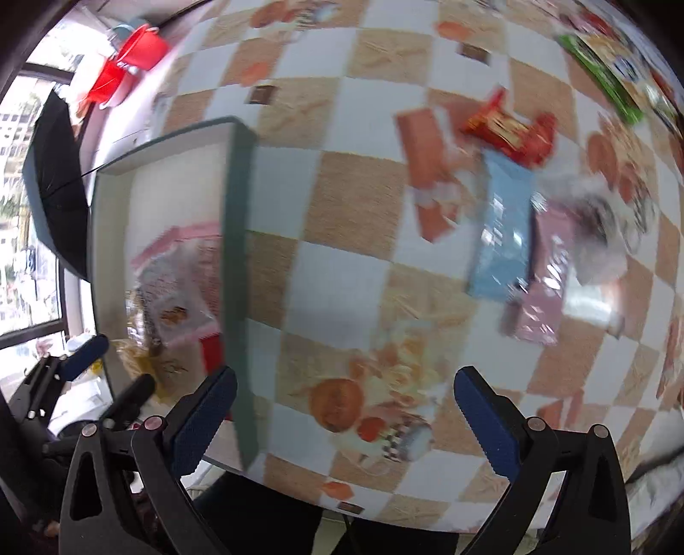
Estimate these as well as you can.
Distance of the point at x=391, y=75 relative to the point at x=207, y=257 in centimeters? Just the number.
19.0
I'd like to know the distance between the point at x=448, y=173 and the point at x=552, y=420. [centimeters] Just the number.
21.4
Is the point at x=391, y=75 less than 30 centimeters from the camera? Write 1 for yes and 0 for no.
1
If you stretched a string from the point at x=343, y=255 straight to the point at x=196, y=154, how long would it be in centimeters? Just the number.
15.8
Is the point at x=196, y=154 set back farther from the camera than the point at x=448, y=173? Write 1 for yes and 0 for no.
1
